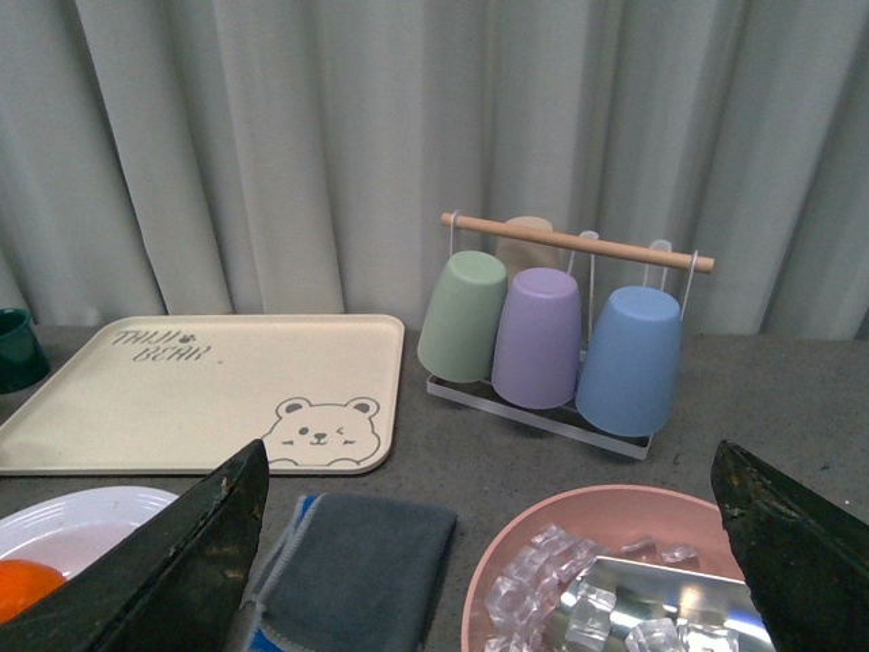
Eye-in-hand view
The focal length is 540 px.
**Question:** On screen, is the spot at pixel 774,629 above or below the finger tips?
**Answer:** Below

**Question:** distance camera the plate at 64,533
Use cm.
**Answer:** Approximately 40.1 cm

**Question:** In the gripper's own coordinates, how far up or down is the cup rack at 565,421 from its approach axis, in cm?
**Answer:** 25.6 cm down

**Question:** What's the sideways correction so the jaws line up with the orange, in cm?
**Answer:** 26.2 cm to the left

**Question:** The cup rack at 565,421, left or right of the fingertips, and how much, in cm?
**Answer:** 11.3 cm to the right

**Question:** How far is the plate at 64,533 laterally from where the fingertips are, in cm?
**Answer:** 28.6 cm to the left

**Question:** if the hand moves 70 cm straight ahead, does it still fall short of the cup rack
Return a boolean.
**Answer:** False

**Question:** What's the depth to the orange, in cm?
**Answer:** Approximately 33.1 cm

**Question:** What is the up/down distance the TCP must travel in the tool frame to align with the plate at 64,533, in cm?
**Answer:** 26.1 cm down

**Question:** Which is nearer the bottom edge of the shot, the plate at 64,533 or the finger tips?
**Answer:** The plate at 64,533

